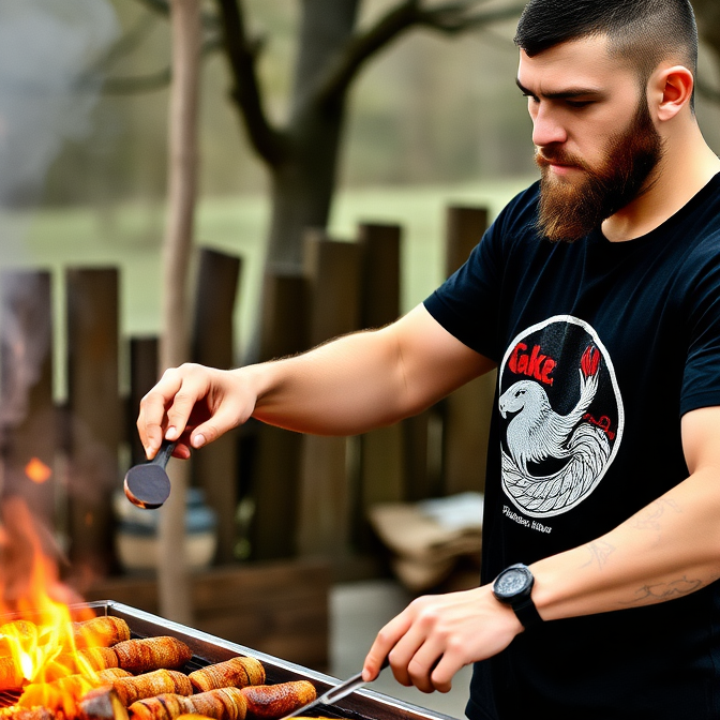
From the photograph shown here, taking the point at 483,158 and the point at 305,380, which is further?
the point at 483,158

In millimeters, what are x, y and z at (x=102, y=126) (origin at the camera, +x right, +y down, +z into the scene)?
(-1112, -1005, 6078)

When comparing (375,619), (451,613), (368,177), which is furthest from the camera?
(368,177)

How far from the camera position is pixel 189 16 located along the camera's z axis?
420 centimetres

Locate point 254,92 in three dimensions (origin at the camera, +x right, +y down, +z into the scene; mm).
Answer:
(-420, -1061, 5621)

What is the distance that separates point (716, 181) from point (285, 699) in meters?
0.95

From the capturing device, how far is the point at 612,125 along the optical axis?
6.42ft

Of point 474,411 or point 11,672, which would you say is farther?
point 474,411

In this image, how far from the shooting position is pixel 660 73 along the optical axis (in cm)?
197

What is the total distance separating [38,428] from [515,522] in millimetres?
2801

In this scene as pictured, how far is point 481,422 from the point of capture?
5.70 m

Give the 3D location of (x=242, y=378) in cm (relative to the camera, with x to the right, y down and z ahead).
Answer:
(-18, 3, 219)

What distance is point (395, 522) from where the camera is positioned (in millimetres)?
5474

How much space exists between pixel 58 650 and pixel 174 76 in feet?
8.41

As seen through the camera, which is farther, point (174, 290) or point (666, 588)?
point (174, 290)

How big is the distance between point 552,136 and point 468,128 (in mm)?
5364

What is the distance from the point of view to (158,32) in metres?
6.36

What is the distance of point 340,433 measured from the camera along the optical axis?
2.50m

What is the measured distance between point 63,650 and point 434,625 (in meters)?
0.69

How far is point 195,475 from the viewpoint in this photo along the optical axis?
16.6 feet

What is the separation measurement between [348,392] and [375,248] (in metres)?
3.07

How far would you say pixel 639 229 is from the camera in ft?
6.76

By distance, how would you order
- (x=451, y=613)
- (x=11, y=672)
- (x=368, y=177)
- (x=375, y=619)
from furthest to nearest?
1. (x=368, y=177)
2. (x=375, y=619)
3. (x=11, y=672)
4. (x=451, y=613)
